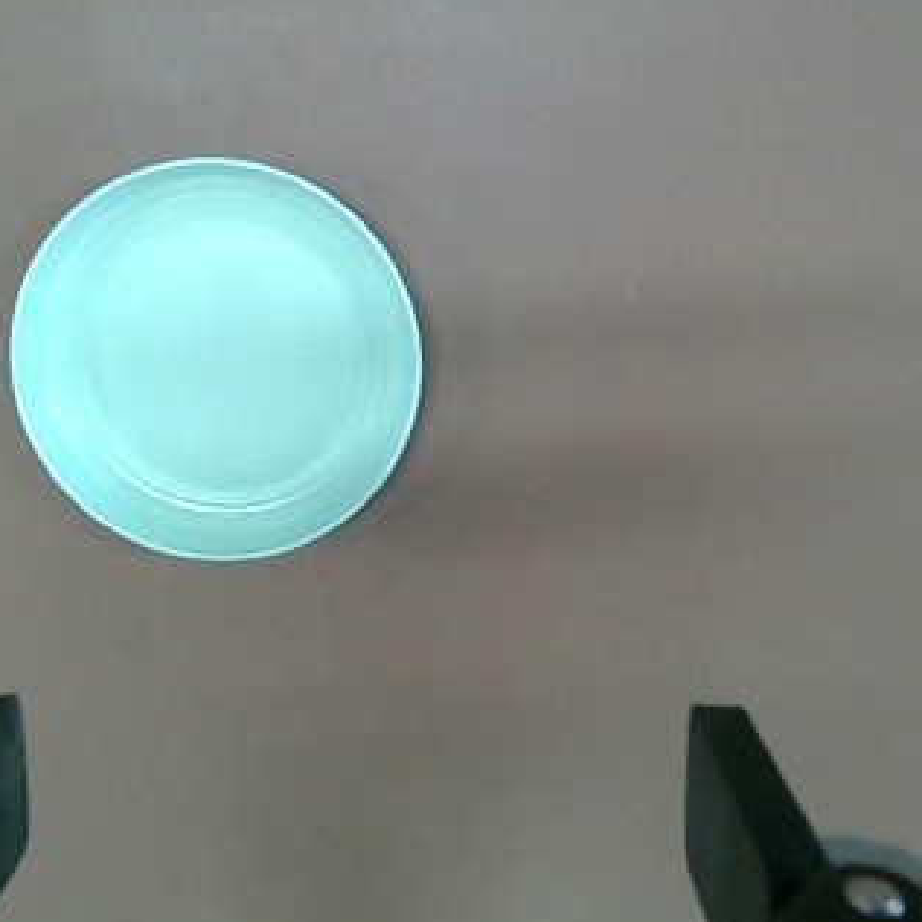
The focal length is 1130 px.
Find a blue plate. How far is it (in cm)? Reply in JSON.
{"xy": [216, 335], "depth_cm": 56.3}
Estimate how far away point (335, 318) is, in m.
0.56
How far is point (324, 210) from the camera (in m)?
0.54
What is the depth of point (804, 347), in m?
0.56
